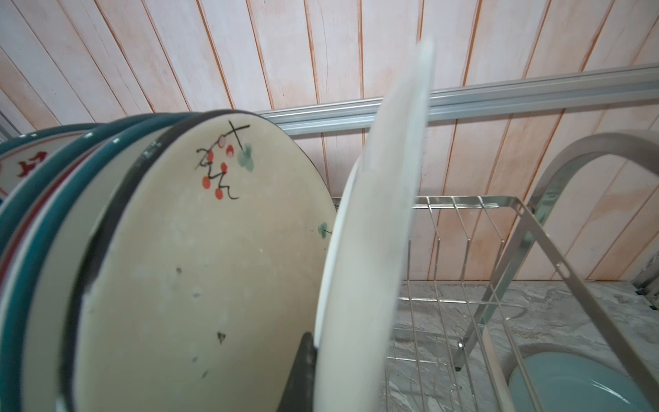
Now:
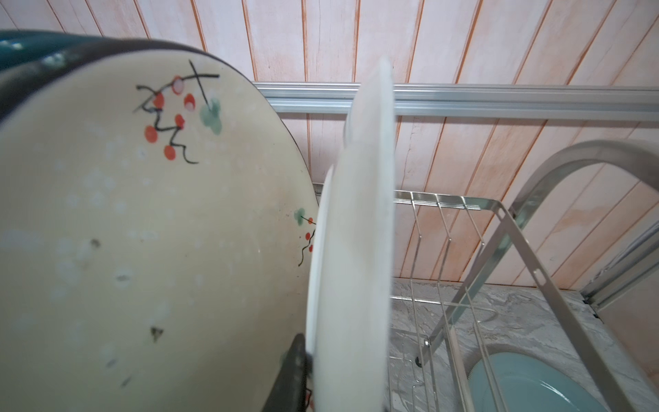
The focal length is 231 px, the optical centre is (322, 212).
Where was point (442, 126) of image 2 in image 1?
[454, 127]
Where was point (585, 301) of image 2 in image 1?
[638, 292]
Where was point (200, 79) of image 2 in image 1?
[236, 132]
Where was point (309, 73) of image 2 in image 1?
[320, 96]
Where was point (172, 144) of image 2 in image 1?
[220, 187]
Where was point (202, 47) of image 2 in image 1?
[224, 87]
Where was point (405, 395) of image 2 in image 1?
[443, 400]
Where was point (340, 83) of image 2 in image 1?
[349, 101]
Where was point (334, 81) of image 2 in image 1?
[344, 99]
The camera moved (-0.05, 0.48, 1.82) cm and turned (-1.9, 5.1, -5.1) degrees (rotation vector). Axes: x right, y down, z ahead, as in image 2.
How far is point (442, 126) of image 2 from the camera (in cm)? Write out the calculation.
In image 1: (454, 127)
Lens distortion: small
Corrected for the turn = (454, 127) rotated by (1.9, -5.1, 5.1) degrees = (436, 133)
Shift in y = 133 - 126 = 7 px, too small to triangulate
Depth: about 35.3 cm
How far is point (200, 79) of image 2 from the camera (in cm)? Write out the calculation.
In image 1: (236, 132)
Lens distortion: small, but non-square pixels can throw off triangulation
Depth: about 9.1 cm
